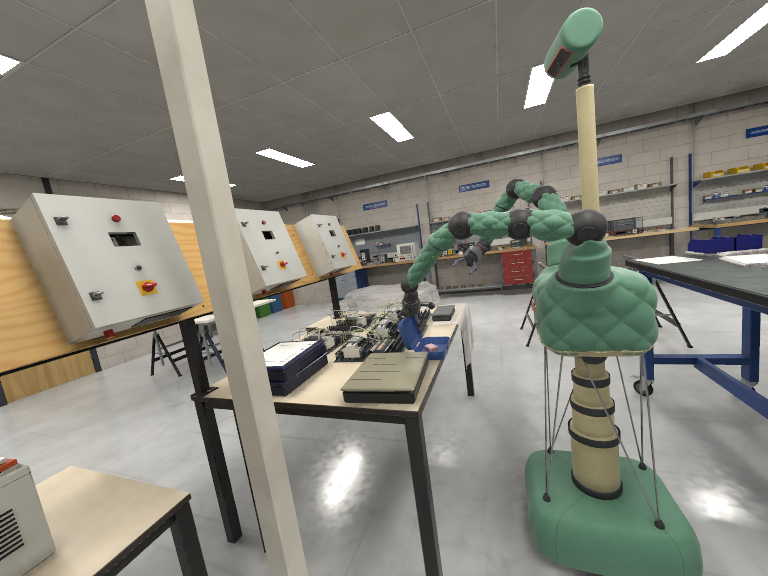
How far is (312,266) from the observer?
6.748 feet

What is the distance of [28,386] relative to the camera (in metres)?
3.945

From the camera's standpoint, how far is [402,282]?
1.306 metres

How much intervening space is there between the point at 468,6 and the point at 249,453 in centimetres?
294.9

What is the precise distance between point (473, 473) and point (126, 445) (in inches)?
104.13

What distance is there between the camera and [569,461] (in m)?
1.395

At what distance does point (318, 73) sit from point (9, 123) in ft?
9.367

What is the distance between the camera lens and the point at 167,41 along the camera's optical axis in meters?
0.853

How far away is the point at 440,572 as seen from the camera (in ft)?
3.581

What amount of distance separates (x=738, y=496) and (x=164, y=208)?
751.2cm

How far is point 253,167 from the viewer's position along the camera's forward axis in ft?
16.738

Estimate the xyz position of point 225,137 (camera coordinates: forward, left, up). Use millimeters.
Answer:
(3769, 1933, 1836)

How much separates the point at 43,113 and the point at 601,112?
6.818 meters

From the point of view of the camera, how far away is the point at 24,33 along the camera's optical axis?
6.122ft

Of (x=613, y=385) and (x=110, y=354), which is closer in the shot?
(x=613, y=385)

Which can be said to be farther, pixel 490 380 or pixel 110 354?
pixel 110 354

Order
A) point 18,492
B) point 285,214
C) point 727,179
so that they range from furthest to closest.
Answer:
point 285,214
point 727,179
point 18,492

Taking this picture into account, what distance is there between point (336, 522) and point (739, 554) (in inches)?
61.50

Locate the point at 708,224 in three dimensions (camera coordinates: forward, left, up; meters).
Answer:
(4.872, -5.116, 1.001)

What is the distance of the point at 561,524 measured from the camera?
1.133m

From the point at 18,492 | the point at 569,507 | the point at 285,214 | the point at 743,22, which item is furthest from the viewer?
the point at 285,214

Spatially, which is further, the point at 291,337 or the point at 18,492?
the point at 291,337

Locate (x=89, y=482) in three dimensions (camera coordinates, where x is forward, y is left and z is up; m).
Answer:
(1.145, 1.092, -0.721)
